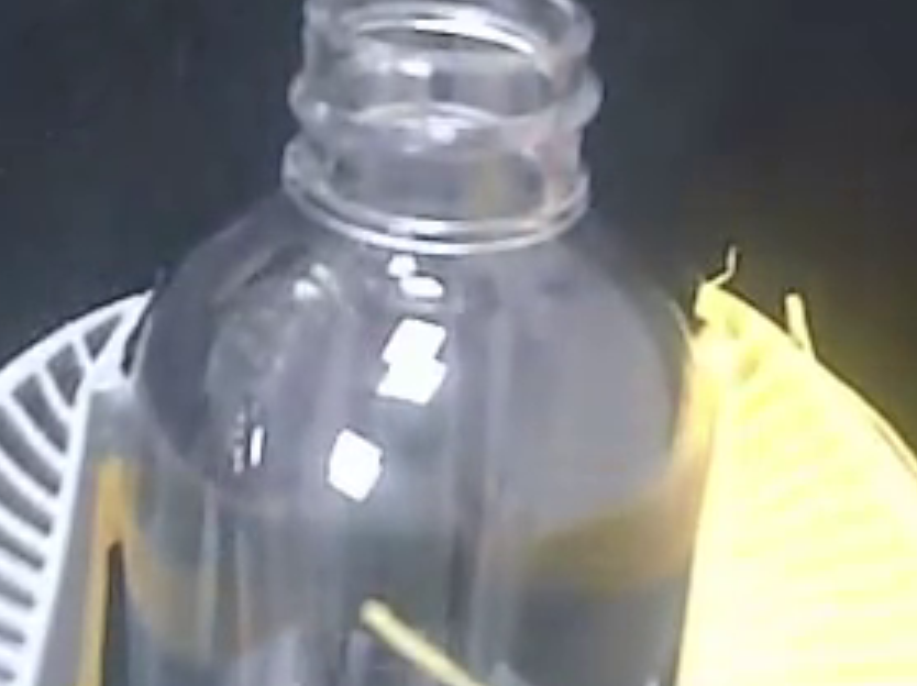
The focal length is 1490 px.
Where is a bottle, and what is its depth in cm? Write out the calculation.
Position in the image: (410, 384)
Edge pixels: (126, 455), (704, 455)
Apparent size = 704 - 126 = 578 px
Real size ≈ 4.3 cm
Depth = focal length × real size / apparent size = 1490 × 4.3 / 578 = 11.1 cm
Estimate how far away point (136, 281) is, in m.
0.203
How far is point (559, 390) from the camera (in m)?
0.107
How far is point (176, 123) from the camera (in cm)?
20.9
